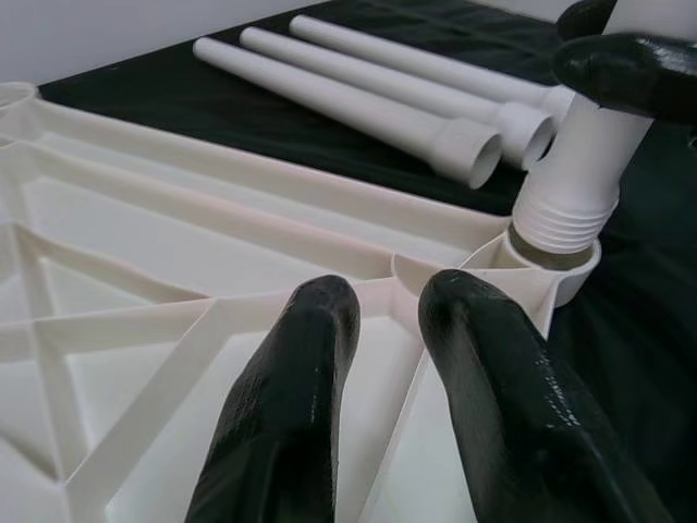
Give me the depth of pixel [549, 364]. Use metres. Estimated at 0.062 metres.
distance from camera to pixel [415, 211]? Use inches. Depth: 10.9 inches.
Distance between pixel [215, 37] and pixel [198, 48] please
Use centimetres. The distance is about 6.5 centimetres.
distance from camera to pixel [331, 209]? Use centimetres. It's about 29.5 centimetres away.
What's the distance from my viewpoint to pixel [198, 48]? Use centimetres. I'd estimate 49.8 centimetres.
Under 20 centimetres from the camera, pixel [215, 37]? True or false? False.
